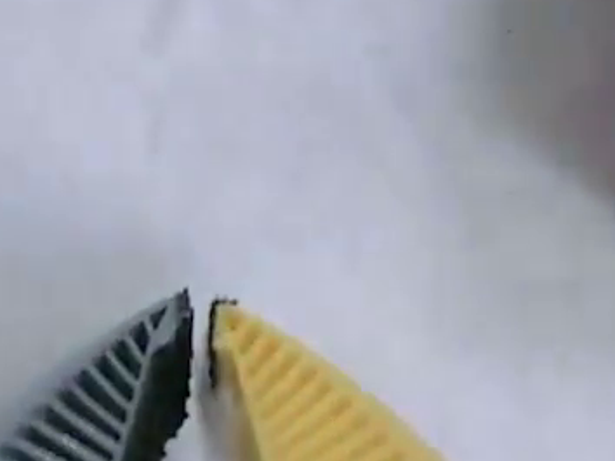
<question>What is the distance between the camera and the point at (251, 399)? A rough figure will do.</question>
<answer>About 11 centimeters</answer>
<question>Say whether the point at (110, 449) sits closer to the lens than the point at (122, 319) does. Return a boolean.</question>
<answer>True</answer>
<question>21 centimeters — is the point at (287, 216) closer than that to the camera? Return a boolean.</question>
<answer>True</answer>
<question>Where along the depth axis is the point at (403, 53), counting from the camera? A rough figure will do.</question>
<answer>About 15 centimeters</answer>
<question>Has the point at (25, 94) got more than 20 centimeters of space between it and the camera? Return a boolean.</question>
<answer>False</answer>
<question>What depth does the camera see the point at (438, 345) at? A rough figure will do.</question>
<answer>About 15 centimeters</answer>
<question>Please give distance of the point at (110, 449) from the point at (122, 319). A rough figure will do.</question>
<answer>About 5 centimeters</answer>
